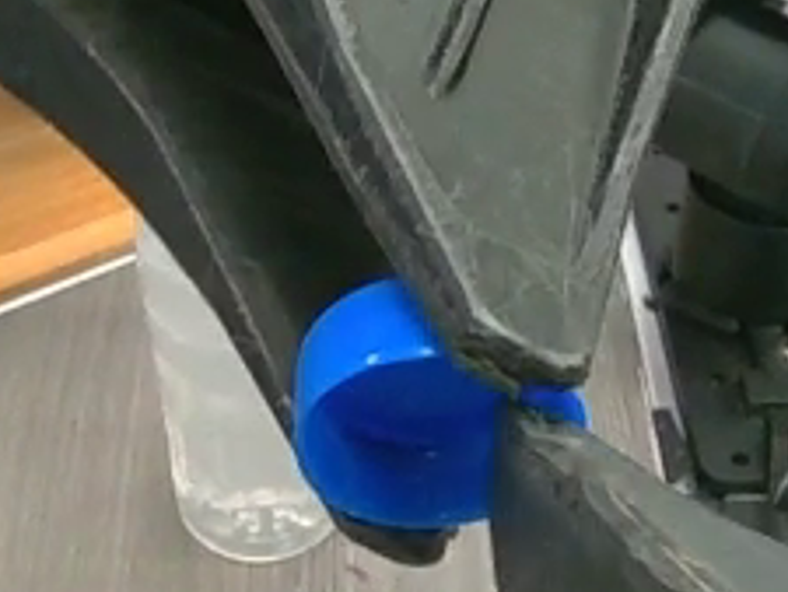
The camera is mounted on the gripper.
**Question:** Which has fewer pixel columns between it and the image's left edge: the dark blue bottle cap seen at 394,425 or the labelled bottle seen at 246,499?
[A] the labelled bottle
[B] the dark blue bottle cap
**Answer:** A

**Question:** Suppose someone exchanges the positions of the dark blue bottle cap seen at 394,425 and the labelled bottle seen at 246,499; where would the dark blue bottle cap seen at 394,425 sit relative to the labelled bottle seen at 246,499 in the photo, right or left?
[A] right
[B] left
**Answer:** B

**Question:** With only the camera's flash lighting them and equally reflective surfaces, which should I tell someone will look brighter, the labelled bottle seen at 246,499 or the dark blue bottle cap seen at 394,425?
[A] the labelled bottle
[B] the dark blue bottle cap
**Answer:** B

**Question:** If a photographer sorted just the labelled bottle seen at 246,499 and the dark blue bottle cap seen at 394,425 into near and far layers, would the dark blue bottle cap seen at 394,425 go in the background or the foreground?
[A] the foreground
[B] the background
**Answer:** A

